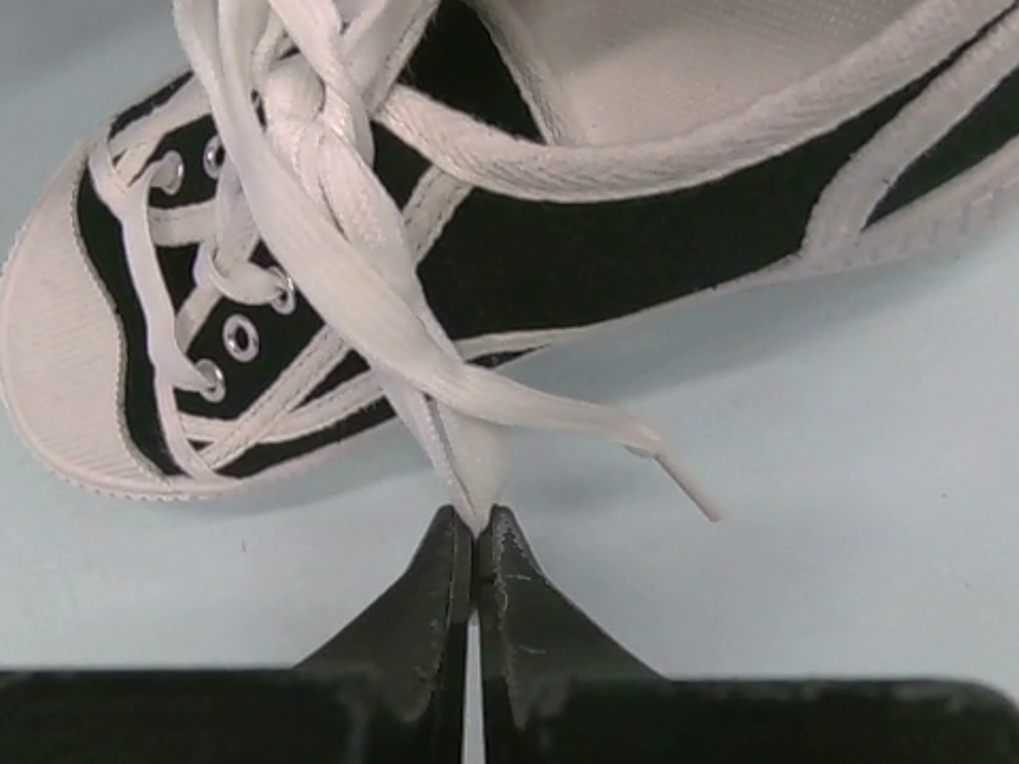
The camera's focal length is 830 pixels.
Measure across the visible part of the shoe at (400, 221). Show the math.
Actual size: about 20.0 cm
Endpoints: (28, 221), (986, 221)
Size in the image = 986 - 28 = 958 px
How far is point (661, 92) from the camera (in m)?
0.143
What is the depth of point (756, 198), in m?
0.109
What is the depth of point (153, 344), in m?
0.161
